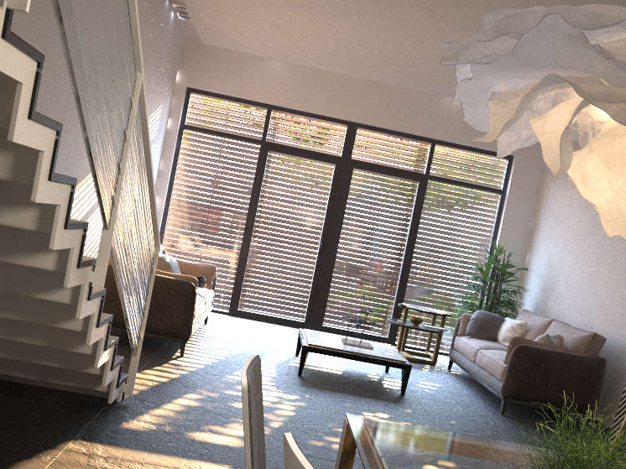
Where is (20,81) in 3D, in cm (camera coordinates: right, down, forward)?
(-83, -43, 217)

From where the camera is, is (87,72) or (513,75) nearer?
(513,75)

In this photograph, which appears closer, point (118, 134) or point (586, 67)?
point (586, 67)

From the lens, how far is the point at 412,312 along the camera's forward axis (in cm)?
1032

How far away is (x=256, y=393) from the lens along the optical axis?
7.35 feet

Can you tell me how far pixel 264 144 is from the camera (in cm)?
1013

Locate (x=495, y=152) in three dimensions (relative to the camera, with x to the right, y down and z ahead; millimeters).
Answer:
(2527, -1136, 10274)

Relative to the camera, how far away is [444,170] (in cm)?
1032

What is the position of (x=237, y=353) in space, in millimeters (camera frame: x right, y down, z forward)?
(-748, 1190, 7391)

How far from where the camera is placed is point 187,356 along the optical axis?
675cm

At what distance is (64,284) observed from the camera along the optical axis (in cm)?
308

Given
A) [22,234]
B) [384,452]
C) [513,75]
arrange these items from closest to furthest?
1. [513,75]
2. [384,452]
3. [22,234]

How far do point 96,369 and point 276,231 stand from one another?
6024 millimetres

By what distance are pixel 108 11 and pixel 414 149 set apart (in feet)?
25.8

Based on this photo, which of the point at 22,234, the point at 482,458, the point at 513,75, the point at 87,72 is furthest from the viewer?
the point at 22,234

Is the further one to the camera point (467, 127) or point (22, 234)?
point (467, 127)

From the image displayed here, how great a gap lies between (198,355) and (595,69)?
19.2 feet

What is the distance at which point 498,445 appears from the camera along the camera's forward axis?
261 cm

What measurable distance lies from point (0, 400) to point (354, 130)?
671cm

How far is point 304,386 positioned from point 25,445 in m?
3.04

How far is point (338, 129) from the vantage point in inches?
403

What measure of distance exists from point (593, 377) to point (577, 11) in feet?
19.6

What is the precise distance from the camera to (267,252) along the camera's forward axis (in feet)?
33.5
